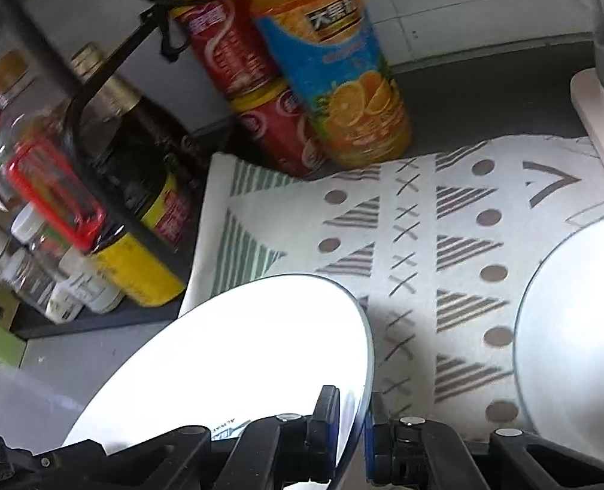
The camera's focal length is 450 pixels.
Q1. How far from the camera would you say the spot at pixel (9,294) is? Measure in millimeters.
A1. 514 millimeters, roughly.

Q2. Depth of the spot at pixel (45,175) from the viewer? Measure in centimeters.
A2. Approximately 27.8 centimeters.

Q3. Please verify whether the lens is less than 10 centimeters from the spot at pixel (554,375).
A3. no

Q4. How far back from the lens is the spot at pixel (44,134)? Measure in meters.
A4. Close to 0.267 meters.

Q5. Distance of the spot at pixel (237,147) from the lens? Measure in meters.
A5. It's 0.421 meters away.

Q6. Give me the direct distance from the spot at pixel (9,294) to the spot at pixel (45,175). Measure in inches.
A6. Somewhere around 13.4 inches.

